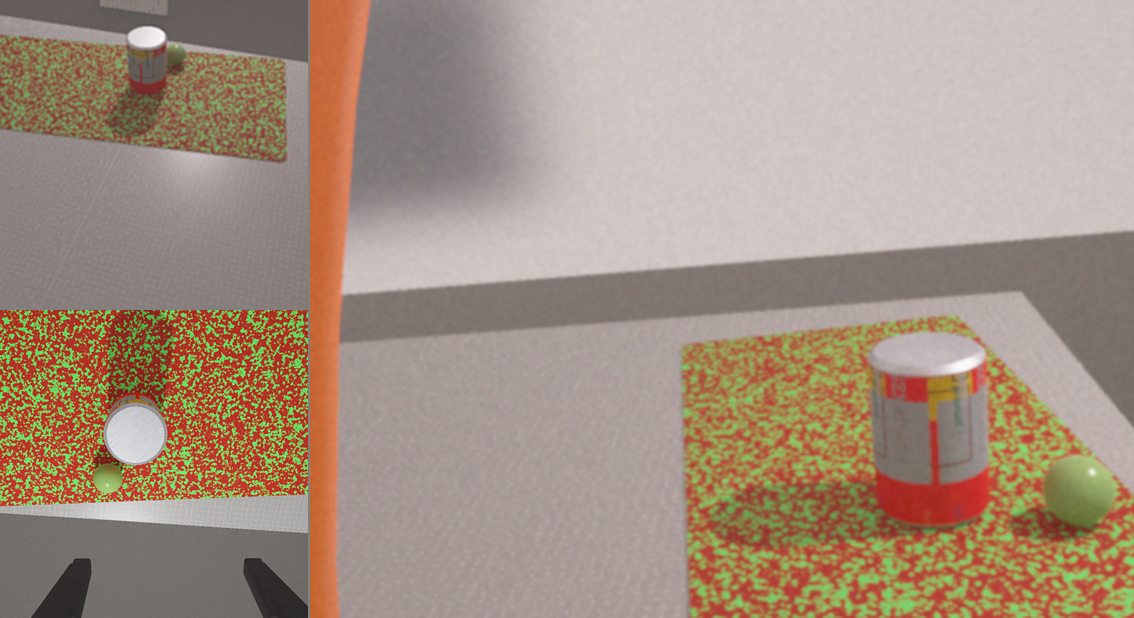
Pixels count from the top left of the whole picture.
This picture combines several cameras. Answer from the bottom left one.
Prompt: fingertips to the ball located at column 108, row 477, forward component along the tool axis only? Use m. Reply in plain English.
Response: Looking down the gripper's axis, the fingertips are behind the ball located at column 108, row 477 by 0.345 m.

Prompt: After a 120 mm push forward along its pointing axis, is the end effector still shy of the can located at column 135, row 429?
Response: yep

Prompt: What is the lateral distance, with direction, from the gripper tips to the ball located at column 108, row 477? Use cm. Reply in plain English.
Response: To line the gripper up with the ball located at column 108, row 477, it needs to move 5.9 cm to the left.

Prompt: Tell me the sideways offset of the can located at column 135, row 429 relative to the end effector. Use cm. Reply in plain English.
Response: The lateral offset of the can located at column 135, row 429 from the gripper fingertips is 1.9 cm to the left.

